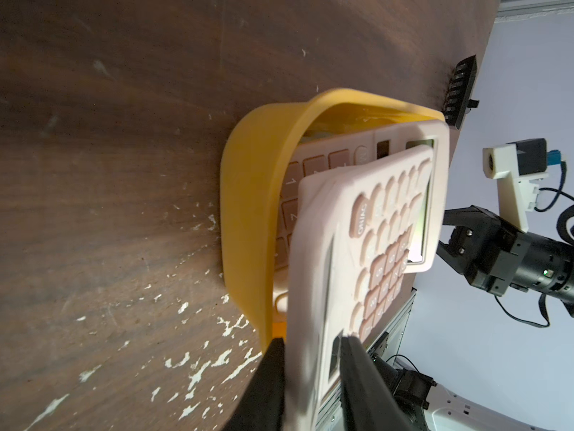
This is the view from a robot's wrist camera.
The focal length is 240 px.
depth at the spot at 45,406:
13.2 centimeters.
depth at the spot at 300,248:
6.9 centimeters.
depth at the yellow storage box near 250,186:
11.4 centimeters.
